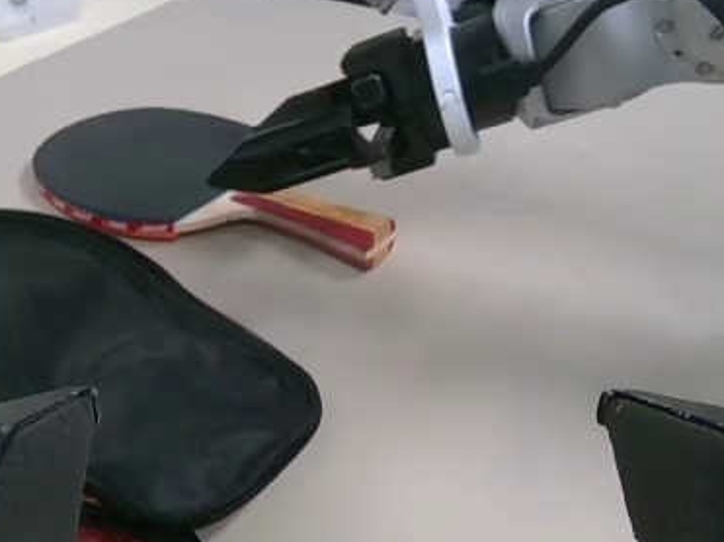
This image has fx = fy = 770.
For point 289,289 versus point 395,383, the deeper object is point 289,289.
The vector from point 395,383 to point 79,156 has a length of two hundred eighty-four millimetres.
From the lens, point 635,328 is about four hundred five millimetres away.
